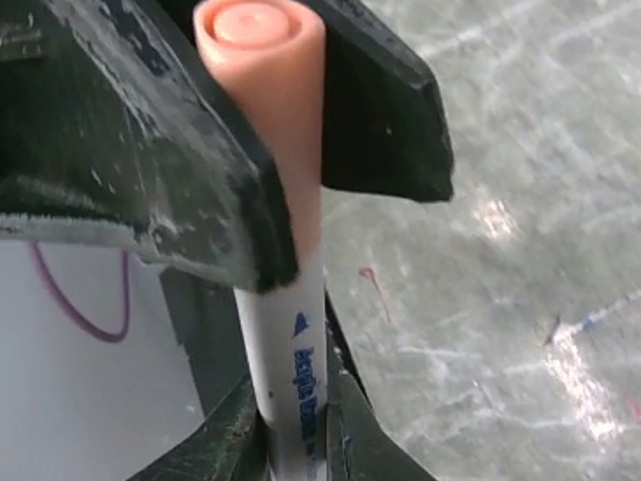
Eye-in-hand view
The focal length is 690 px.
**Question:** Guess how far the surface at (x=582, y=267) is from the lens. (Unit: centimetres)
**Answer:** roughly 33.7 centimeters

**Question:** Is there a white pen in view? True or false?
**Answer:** true

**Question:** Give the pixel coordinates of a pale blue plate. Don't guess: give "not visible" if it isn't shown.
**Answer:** not visible

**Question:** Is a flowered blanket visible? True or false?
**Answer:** false

